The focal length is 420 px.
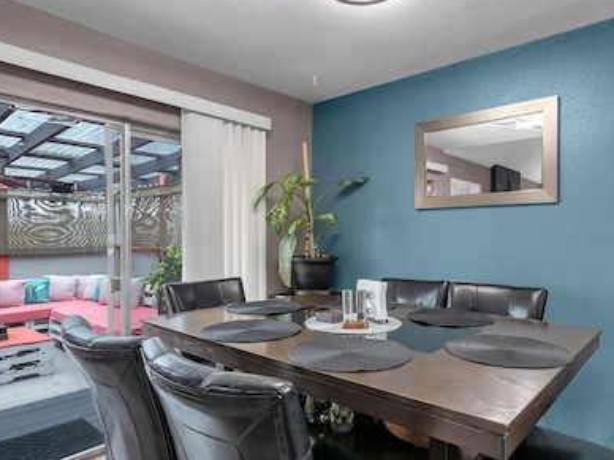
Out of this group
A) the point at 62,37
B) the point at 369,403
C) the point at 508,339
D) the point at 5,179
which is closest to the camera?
the point at 369,403

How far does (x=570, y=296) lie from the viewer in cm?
232

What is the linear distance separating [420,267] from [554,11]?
1.74m

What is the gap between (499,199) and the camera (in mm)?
2623

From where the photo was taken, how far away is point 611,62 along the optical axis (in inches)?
87.0

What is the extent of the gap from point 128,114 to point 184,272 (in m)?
1.07

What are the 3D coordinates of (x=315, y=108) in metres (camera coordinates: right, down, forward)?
(0.10, -1.09, 3.84)

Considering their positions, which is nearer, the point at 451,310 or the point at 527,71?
the point at 451,310

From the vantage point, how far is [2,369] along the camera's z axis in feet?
12.1

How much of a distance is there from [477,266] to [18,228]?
4.66 m

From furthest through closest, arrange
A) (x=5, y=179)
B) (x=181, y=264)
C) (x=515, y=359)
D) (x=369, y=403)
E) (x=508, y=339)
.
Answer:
(x=5, y=179)
(x=181, y=264)
(x=508, y=339)
(x=515, y=359)
(x=369, y=403)

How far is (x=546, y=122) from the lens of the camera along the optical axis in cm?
242

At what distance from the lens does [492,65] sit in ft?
8.77

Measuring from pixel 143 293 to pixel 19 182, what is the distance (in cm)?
223

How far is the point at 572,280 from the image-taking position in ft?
7.62

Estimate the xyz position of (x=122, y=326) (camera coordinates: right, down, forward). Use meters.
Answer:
(-1.15, 0.61, 2.75)

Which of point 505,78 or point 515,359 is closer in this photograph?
point 515,359

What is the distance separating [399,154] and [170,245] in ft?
6.03

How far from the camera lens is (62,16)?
2.42 metres

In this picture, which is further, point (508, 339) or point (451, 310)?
point (451, 310)

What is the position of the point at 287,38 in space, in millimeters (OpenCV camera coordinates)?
(-105, -1136, 2575)

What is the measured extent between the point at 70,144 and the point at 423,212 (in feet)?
9.77

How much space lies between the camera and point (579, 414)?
227 centimetres
